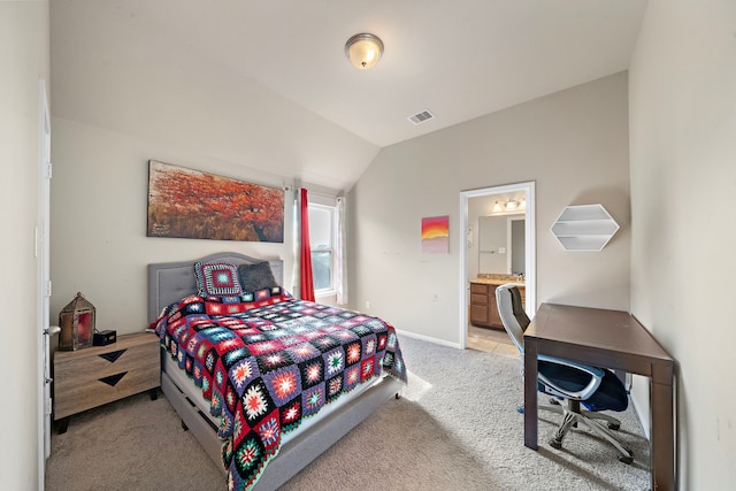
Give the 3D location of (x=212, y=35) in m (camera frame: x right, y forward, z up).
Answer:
(-1.18, 2.06, 1.59)

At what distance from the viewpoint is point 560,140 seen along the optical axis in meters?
2.88

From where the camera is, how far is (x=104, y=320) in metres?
2.52

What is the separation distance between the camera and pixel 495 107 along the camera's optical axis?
318 centimetres

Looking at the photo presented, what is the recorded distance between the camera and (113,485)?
152 cm

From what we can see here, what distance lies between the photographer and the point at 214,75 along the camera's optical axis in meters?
2.48

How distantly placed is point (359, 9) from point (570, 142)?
2.42 m

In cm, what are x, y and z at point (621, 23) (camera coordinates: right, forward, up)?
(188, 202, 164)

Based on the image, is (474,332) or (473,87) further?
(474,332)

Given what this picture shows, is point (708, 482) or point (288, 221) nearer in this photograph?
point (708, 482)

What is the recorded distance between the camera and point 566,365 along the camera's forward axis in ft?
5.93

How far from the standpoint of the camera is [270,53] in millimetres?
2250

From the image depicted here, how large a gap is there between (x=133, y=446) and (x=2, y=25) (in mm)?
2289

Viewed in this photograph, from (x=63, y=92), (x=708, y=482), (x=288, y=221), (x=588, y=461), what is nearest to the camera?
(x=708, y=482)

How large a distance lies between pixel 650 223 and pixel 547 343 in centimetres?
113

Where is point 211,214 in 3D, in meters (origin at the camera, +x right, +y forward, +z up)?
(-1.86, 3.23, 0.37)

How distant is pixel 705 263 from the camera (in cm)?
113

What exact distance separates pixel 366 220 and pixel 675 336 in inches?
146

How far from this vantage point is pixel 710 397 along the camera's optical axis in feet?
3.51

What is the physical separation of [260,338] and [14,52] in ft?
5.67

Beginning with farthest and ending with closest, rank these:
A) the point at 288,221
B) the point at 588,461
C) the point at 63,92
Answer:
the point at 288,221 > the point at 63,92 > the point at 588,461

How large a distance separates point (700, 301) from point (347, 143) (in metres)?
3.68

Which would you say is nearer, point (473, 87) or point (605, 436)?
point (605, 436)
